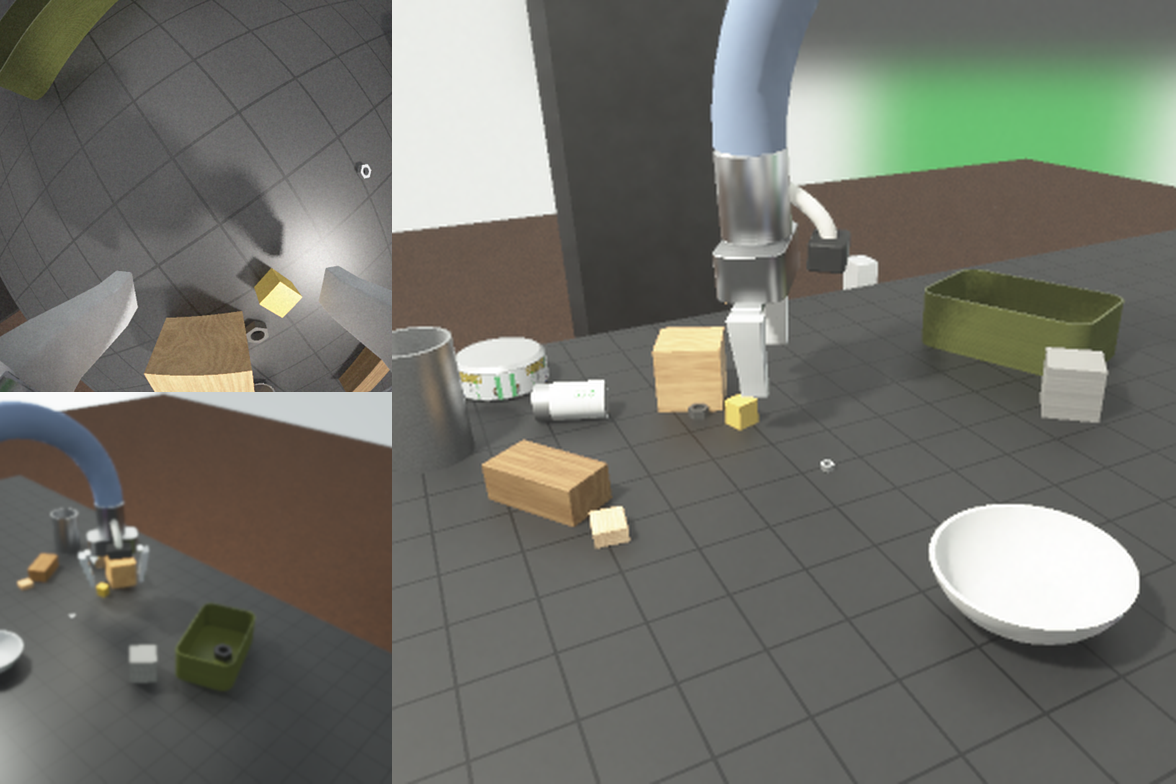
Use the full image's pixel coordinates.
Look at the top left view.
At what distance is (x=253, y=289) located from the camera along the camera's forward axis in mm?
130

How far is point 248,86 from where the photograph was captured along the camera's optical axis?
0.402 ft

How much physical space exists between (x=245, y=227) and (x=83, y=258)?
0.422ft

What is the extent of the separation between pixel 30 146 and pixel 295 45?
0.798 ft

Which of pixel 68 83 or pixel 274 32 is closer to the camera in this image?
pixel 274 32

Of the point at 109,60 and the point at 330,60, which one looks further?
the point at 109,60

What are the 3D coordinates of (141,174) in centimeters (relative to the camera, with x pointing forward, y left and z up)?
(13.4, 3.6, 1.4)

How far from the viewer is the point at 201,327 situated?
12.1 cm

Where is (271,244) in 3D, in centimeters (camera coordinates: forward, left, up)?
(12.7, -4.9, -3.2)

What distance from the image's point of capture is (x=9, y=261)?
16.1 cm

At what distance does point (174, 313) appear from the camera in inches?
5.45

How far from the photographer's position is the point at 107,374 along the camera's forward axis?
0.509 feet

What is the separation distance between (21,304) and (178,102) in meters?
0.284

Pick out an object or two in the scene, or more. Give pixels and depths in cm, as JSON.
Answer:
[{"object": "nut", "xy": [258, 336], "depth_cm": 12.9}, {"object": "block", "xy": [277, 293], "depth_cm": 10.6}]

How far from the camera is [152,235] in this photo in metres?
0.136

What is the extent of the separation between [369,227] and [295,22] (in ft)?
0.588

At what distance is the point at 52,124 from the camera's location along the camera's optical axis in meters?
0.142
